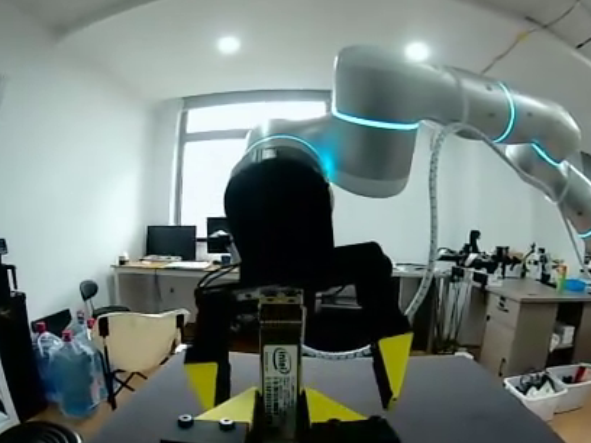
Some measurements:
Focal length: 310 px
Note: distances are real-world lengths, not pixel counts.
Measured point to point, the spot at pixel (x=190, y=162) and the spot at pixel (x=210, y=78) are 1.01 m apart.
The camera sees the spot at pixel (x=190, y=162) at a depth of 3.33 m.
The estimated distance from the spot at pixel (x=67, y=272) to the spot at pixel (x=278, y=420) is 2.59 m.
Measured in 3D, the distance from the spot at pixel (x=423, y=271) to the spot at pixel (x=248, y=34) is 2.43 m.
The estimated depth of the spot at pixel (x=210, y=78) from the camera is 2.80 m.
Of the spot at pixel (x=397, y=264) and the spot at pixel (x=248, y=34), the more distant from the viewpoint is the spot at pixel (x=397, y=264).
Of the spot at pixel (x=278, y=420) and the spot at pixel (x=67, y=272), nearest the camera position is the spot at pixel (x=278, y=420).
